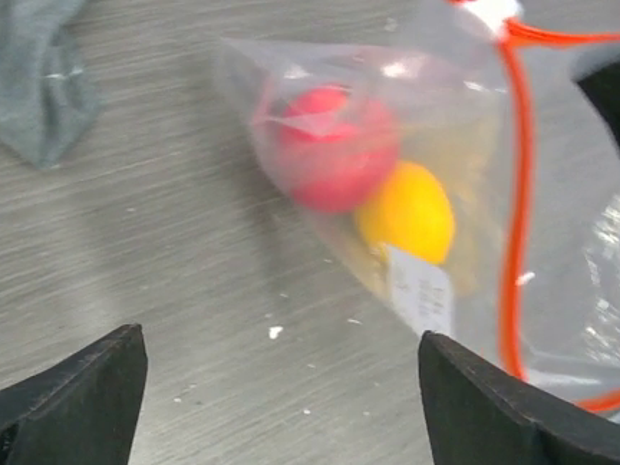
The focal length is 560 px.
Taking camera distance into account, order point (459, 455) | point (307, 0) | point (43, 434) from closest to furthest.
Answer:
point (43, 434) < point (459, 455) < point (307, 0)

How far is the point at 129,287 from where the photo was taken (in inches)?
14.36

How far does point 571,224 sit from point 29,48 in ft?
1.533

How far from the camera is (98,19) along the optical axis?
0.383 m

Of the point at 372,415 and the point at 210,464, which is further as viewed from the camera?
the point at 372,415

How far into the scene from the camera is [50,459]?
8.6 centimetres

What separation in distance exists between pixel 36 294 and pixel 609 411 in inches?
19.56

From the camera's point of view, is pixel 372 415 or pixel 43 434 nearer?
pixel 43 434

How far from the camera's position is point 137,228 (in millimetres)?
372

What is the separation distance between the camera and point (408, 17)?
49.1 cm

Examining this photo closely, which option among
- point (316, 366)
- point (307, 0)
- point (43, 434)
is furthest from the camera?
point (307, 0)

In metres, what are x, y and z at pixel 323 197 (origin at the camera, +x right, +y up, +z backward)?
(0.008, 0.022, -0.366)

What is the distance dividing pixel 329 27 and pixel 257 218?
167 mm

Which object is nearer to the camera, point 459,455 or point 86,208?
point 459,455

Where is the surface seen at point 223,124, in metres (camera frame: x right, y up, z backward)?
(-0.063, 0.077, -0.409)

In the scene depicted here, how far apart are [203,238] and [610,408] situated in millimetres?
408

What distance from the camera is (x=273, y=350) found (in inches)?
15.66

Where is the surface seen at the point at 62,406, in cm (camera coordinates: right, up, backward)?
(-4.1, -2.9, -9.0)

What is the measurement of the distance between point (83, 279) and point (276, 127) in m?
0.156

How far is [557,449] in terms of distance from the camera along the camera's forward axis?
0.073 meters

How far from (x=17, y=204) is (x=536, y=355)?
0.428 meters

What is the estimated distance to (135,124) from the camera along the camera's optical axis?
1.256 feet

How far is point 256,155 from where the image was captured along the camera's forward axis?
41.1 centimetres
